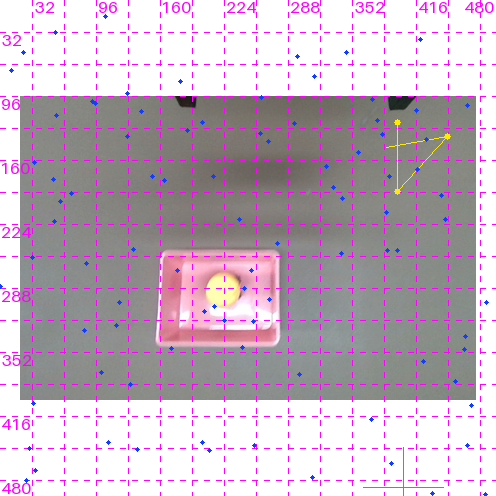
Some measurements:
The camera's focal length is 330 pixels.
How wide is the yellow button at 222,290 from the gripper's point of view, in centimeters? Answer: 3.9 centimeters.
